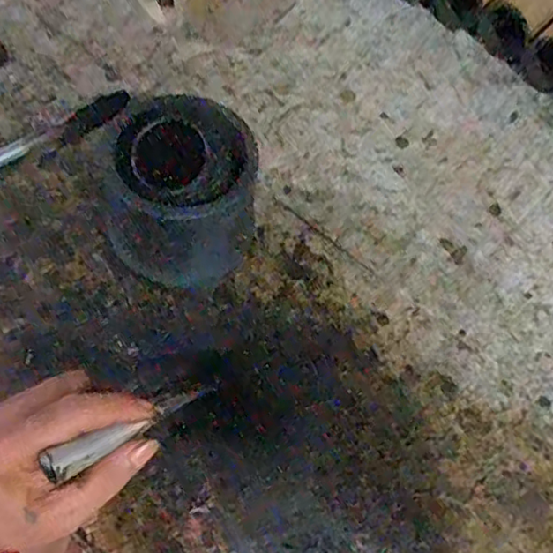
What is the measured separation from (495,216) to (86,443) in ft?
1.249

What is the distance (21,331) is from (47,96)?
0.218 metres

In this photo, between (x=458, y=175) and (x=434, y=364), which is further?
(x=458, y=175)

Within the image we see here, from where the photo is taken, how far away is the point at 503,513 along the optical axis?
1.328 ft

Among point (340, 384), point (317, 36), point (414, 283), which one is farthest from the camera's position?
point (317, 36)

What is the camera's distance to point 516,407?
0.446 m

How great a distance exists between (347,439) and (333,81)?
0.336 metres

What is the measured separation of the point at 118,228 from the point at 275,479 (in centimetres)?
22.2

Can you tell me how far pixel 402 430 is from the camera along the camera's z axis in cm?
42.7

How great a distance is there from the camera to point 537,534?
15.75 inches

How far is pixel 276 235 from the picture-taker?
1.618 ft

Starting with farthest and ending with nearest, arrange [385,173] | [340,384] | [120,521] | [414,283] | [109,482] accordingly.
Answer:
1. [385,173]
2. [414,283]
3. [340,384]
4. [120,521]
5. [109,482]

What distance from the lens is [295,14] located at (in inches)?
24.24

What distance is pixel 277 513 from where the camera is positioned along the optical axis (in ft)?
1.277

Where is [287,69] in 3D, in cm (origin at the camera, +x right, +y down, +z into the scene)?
(0.9, -19.1, 58.4)

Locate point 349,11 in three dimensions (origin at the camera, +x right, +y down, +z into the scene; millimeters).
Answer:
(72, -260, 630)

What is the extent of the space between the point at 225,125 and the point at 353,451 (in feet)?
0.810

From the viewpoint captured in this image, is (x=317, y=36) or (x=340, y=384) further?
(x=317, y=36)

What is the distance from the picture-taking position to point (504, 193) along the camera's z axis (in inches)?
21.16

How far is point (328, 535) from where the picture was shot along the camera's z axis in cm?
38.6

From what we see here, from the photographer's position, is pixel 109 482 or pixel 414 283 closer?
pixel 109 482

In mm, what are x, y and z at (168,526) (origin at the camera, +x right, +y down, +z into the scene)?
(-70, 161, 376)

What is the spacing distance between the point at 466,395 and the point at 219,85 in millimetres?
347
